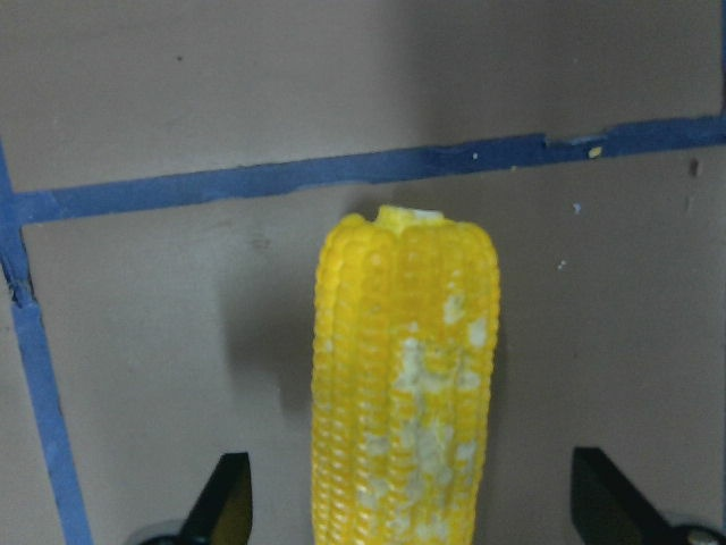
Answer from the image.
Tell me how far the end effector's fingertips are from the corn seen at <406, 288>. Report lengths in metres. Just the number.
0.060
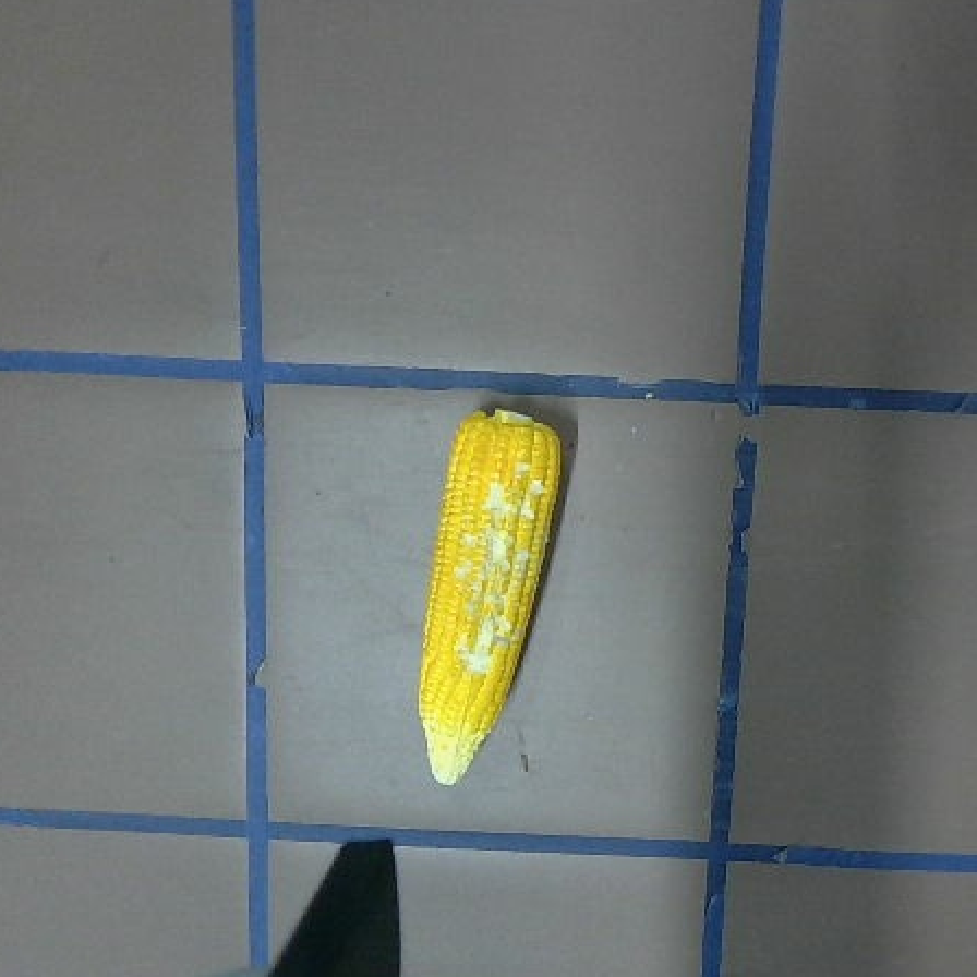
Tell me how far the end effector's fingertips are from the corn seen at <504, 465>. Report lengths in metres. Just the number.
0.305
